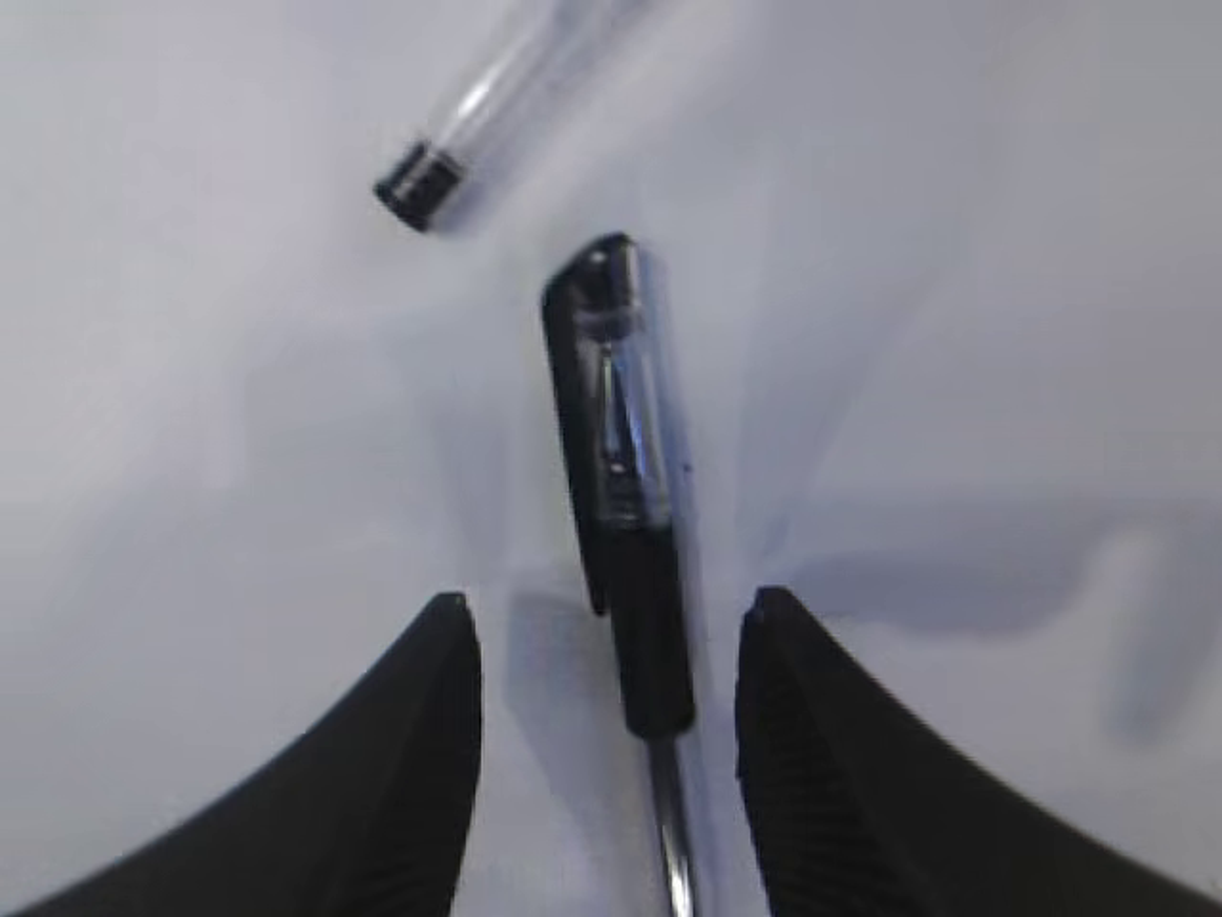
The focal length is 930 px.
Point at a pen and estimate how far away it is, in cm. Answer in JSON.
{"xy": [600, 354], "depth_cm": 11.9}
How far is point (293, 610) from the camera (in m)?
0.13
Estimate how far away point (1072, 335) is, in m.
0.13
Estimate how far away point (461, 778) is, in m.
0.10
